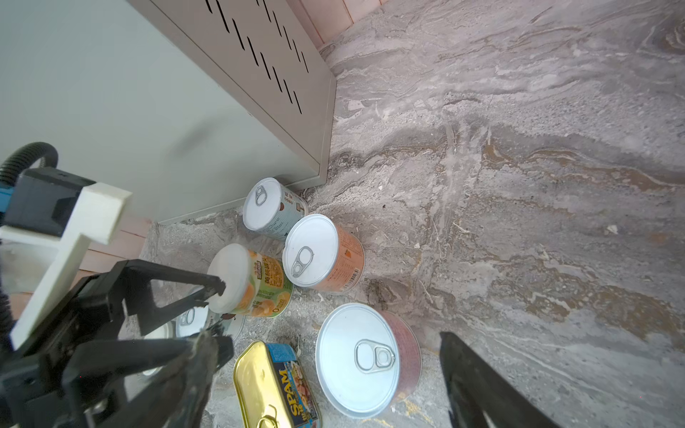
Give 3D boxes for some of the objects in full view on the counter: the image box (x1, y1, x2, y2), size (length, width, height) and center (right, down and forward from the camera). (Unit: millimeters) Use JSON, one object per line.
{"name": "large pink tin can", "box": [315, 303, 421, 419], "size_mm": [74, 72, 62], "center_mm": [27, 117, 216]}
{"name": "orange tin can", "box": [283, 214, 365, 294], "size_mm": [74, 71, 62], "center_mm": [-17, 47, 278]}

